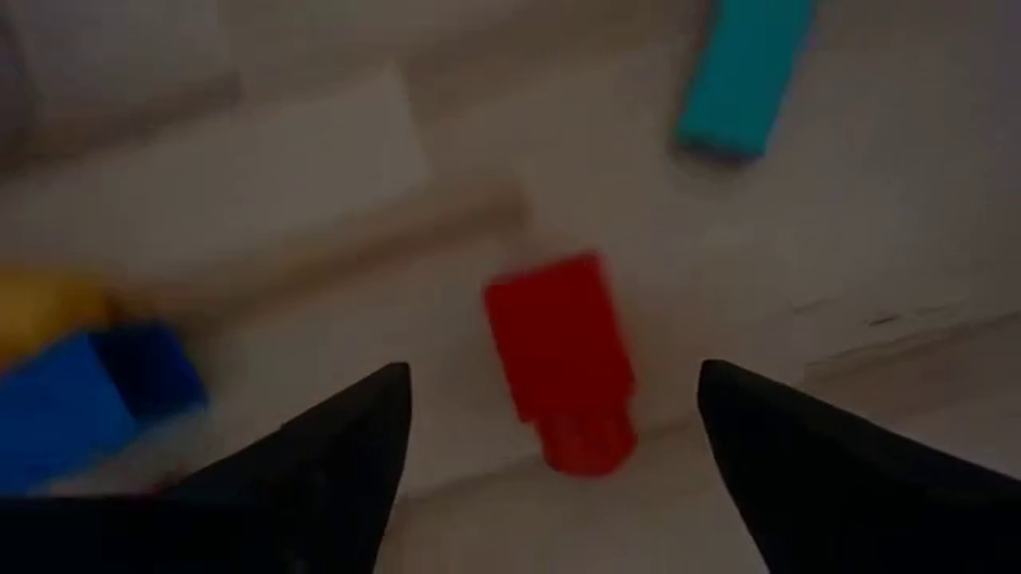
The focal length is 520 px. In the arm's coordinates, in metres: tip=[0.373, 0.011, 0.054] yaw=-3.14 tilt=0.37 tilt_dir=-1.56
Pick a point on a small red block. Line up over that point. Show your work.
Small red block: at (557, 365)
Spot straight below the gripper: (554, 368)
Error right in the image ≈ 0.001 m
Error up in the image ≈ 0.000 m
Image right, in the arm's axes = (cos(yaw), sin(yaw)) = (cos(-3.14), sin(-3.14)) = (-1.000, -0.002)
Image up, in the arm's axes = (-sin(yaw), cos(yaw)) = (0.002, -1.000)
Move = error right * image right + error up * image up = 0.001 * (-1.000, -0.002) + 0.000 * (0.002, -1.000) = (-0.001, 0.000) m
New position = tip + move = (0.373, 0.011) + (-0.001, 0.000) = (0.372, 0.011) m
Distance to move = sqrt((-0.001)^2 + 0.000^2) = 0.001 m
Lined up before the move (within 0.02 m)? 0.001 < 0.02, so yes
